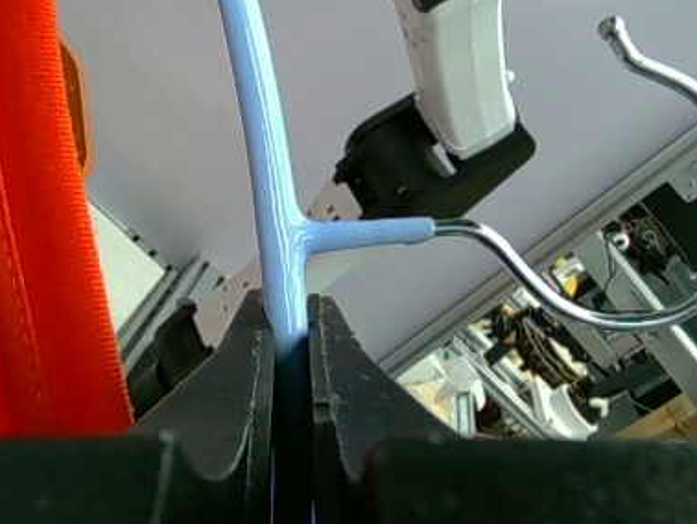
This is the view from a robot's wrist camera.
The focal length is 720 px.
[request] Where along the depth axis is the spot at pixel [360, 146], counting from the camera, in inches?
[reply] Roughly 22.5 inches.
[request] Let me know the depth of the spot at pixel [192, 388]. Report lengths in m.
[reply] Roughly 0.091 metres from the viewpoint.
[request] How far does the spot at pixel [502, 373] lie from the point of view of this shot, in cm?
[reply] Depth: 160.6 centimetres.
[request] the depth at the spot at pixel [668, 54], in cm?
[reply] Around 81.8 centimetres.
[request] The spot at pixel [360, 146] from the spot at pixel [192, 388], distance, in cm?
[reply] Roughly 49.4 centimetres.
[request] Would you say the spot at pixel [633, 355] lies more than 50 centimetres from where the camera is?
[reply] Yes
